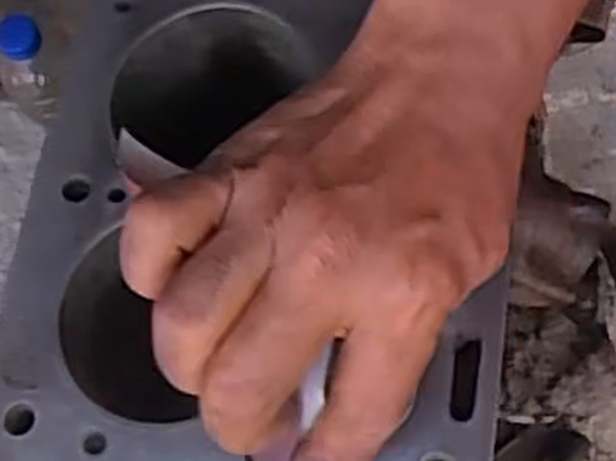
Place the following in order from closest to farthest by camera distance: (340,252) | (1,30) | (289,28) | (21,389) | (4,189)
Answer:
(340,252)
(21,389)
(289,28)
(1,30)
(4,189)

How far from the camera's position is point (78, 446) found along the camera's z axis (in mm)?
337

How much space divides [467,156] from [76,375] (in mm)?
166

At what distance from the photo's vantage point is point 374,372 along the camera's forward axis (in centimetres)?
27.8

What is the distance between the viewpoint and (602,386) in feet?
2.62

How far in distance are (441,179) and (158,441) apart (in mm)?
134

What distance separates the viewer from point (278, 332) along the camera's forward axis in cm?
26.4

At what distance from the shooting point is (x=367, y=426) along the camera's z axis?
288mm

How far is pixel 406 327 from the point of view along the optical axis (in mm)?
269

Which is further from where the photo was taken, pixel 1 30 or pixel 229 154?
pixel 1 30

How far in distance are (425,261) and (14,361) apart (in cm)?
16.3

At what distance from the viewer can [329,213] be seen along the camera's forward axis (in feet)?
0.89

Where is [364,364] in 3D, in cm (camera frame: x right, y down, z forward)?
(1.6, 3.8, 28.0)

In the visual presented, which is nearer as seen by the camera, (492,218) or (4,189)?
(492,218)

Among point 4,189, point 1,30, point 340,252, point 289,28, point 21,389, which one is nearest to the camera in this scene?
point 340,252

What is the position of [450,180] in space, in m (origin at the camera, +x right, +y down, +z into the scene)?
(0.041, -0.014, 0.281)

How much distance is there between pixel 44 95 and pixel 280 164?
53.0 cm

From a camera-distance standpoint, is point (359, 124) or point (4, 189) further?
point (4, 189)

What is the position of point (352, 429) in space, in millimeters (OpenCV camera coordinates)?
(13, 59, 289)

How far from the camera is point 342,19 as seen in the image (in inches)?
15.13

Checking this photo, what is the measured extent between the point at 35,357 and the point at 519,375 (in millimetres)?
545

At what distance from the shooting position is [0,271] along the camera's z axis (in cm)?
94.0
